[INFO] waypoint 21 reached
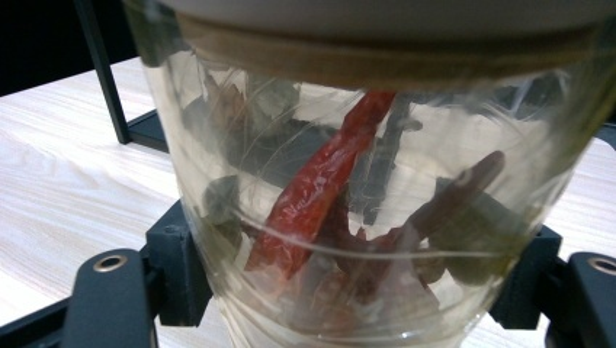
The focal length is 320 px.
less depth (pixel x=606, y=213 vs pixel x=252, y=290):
pixel x=252, y=290
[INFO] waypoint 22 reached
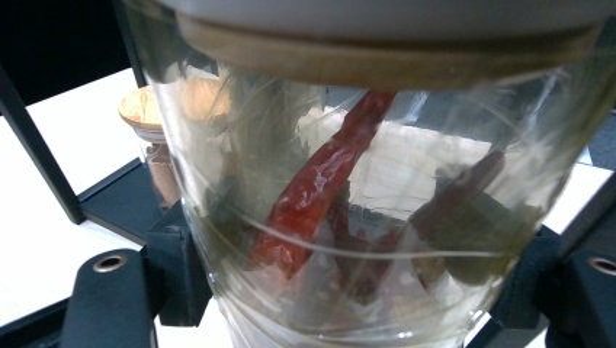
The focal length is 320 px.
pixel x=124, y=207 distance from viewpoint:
10.0 inches
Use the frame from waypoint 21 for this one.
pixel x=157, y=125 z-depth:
14.3 inches
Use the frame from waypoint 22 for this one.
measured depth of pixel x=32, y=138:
8.2 inches
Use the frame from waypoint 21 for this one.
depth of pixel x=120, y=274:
2.4 inches
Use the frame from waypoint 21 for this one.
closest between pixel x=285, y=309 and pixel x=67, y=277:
pixel x=285, y=309
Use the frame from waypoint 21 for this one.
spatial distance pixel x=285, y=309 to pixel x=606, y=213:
14.4 inches
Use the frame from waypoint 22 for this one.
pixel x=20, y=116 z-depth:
7.8 inches
